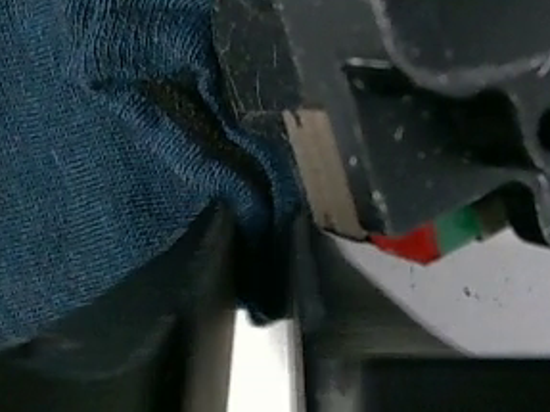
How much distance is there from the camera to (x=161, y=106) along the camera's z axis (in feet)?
0.439

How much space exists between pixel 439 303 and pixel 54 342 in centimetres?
9.4

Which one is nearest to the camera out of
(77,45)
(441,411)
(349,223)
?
(441,411)

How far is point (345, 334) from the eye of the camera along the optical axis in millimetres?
81

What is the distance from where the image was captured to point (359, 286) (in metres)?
0.097

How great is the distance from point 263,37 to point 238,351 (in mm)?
81

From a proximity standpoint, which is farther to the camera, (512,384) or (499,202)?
(499,202)

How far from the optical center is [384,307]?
0.090 meters

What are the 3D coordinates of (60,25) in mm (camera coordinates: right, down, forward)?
(-41, -35, 143)

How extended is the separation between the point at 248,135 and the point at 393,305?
0.048 meters

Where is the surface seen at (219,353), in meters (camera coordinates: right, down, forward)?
(-0.008, 0.022, 0.115)

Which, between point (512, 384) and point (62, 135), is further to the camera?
point (62, 135)

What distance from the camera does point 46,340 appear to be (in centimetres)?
7.9

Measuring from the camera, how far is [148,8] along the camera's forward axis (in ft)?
0.426

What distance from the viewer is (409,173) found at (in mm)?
50

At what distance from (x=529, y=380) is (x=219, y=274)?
0.260 feet

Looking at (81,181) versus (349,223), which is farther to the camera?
(81,181)

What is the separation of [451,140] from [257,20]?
0.190 feet

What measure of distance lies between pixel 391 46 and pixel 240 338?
5.01 inches

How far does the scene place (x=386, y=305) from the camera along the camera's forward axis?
91 mm

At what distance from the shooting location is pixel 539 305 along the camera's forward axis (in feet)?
0.490

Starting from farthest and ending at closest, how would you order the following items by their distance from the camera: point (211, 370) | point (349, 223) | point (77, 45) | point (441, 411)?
point (77, 45) → point (211, 370) → point (349, 223) → point (441, 411)

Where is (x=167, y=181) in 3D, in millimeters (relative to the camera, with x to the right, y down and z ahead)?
(-21, -5, 146)
